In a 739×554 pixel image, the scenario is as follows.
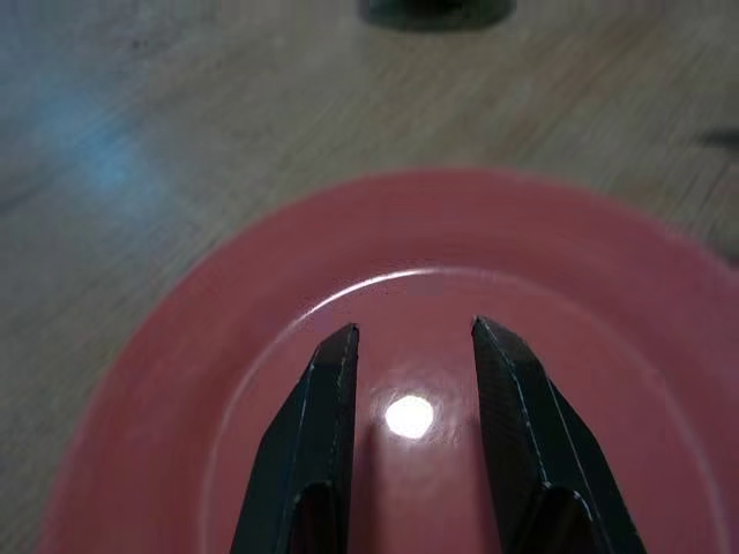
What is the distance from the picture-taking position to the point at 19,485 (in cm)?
13.6

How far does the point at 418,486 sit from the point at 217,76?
243mm

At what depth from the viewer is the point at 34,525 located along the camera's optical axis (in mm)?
128

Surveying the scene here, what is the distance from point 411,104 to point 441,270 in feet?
0.345

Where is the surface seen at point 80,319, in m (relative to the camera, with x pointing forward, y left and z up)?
(0.173, 0.108, -0.017)

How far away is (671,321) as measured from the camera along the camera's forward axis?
0.134 meters

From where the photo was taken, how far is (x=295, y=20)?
0.295 m

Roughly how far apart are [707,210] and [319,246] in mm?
140

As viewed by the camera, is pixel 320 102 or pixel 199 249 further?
pixel 320 102

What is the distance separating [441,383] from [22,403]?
0.136m

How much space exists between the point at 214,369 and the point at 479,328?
0.085 meters

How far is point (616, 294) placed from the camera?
144 mm

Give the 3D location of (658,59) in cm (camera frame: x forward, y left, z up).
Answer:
(22.9, -13.8, 10.4)

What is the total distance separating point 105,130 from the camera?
0.815 feet

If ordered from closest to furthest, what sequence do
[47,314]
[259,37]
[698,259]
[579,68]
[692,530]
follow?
[692,530] < [698,259] < [47,314] < [579,68] < [259,37]

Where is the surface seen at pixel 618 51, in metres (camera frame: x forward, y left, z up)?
(0.237, -0.123, 0.112)

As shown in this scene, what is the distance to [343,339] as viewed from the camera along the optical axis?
9.7 cm

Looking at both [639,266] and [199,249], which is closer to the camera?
[639,266]

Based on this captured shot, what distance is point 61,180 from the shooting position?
0.226 m

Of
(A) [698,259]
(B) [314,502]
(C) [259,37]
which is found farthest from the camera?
(C) [259,37]

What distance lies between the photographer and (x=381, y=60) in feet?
0.843

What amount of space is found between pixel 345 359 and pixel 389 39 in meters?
0.236

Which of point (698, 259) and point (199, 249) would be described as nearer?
point (698, 259)
